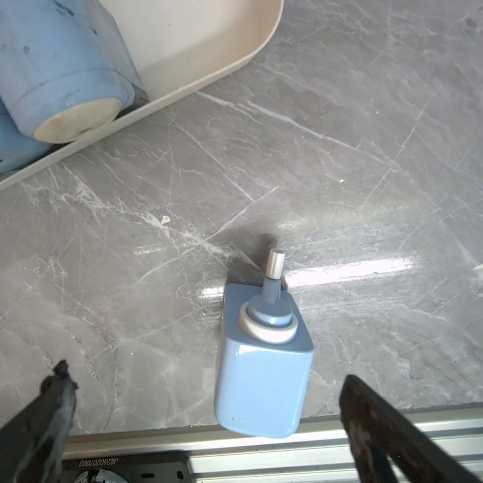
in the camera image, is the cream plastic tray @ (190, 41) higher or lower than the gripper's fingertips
Higher
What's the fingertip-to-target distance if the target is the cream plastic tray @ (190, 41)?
About 19.5 centimetres
